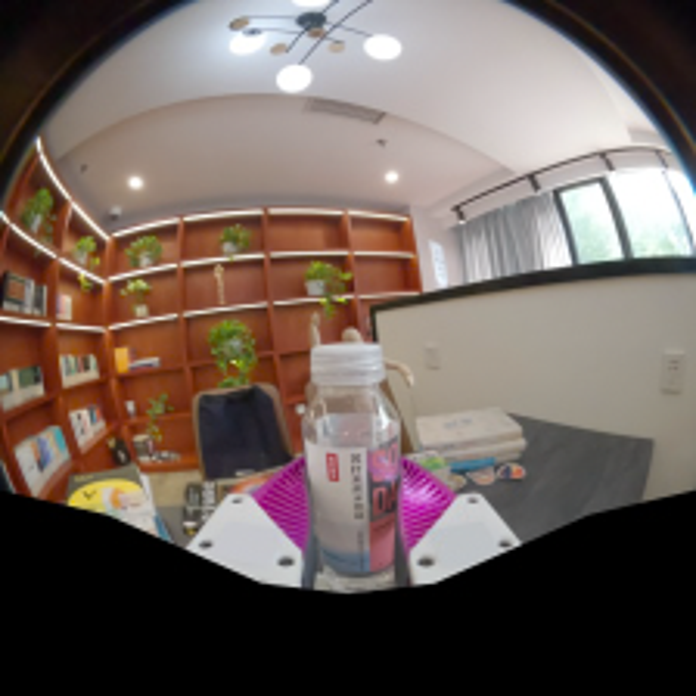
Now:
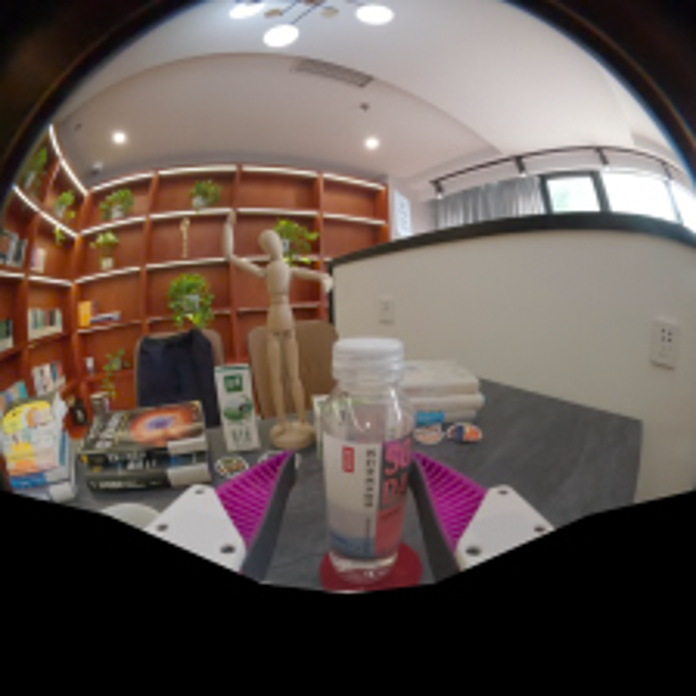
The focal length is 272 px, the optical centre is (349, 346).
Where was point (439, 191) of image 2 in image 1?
[461, 216]
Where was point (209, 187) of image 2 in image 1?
[238, 233]
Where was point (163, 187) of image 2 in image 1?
[190, 234]
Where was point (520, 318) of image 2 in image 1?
[553, 362]
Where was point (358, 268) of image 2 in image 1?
[401, 315]
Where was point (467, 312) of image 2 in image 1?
[507, 358]
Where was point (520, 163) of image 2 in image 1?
[533, 180]
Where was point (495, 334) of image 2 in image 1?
[532, 376]
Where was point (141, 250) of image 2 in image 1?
[176, 297]
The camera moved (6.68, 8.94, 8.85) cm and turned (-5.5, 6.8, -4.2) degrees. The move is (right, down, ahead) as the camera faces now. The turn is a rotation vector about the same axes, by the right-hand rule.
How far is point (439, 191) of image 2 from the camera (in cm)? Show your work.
Match in image 1: (461, 216)
Lens distortion: too large to triangulate
Depth by eye: about 261.4 cm
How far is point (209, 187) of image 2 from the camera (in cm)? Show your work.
Match in image 1: (238, 233)
Lens distortion: too large to triangulate
Depth by eye: about 177.6 cm
